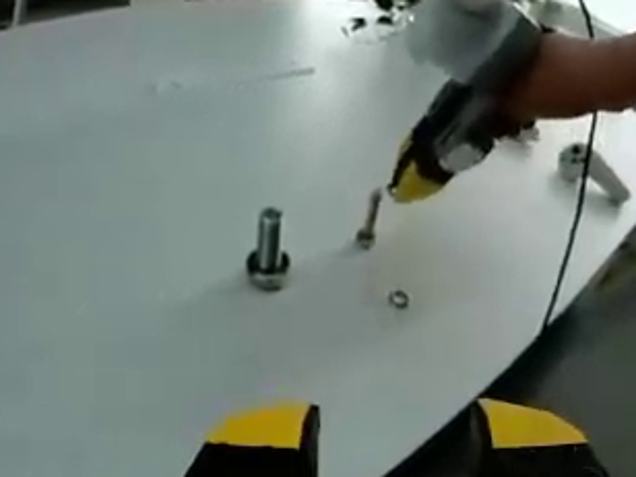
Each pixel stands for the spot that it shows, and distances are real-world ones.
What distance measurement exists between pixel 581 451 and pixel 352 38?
1047 millimetres

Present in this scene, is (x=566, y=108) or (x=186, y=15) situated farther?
(x=186, y=15)

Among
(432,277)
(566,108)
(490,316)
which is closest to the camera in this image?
(566,108)

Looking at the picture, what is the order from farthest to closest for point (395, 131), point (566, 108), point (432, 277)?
point (395, 131)
point (432, 277)
point (566, 108)

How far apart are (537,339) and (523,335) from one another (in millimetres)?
19

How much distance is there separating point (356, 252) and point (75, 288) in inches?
10.19

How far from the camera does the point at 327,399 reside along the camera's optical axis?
11.58 inches

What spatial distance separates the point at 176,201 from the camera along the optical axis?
0.431m

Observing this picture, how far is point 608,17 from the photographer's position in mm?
1913

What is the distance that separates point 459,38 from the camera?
0.238 m

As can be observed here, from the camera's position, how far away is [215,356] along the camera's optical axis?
309 millimetres

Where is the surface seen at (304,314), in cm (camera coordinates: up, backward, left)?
(-6.1, -34.9, 1.2)

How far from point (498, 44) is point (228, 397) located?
0.958 ft

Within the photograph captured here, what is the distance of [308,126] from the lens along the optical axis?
23.16 inches

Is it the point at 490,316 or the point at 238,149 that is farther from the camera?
the point at 238,149

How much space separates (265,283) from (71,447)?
8.03 inches

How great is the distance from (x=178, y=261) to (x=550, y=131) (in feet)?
2.350

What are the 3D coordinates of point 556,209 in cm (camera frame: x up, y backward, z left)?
(3.7, -52.4, -31.8)

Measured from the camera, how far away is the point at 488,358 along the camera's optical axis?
33.3 centimetres

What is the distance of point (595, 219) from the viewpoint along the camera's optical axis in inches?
20.61

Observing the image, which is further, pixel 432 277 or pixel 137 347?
pixel 432 277

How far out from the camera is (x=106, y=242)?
14.74 inches

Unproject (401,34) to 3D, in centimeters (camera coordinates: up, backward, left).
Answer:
(56.1, -109.4, -21.6)
